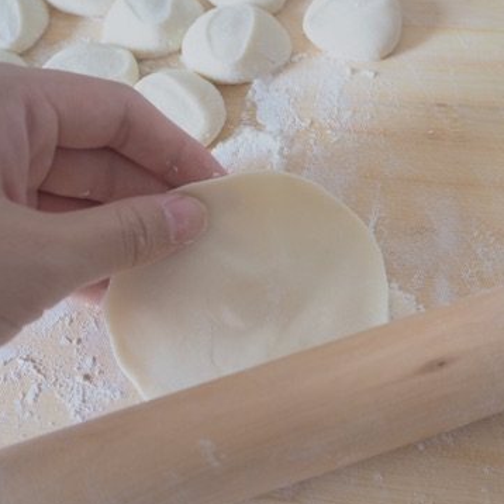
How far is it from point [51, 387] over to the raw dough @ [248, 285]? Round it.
Roughly 3 inches.
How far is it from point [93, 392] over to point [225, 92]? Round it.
Roughly 5 inches.
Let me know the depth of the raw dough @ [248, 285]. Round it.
Roughly 15 inches.
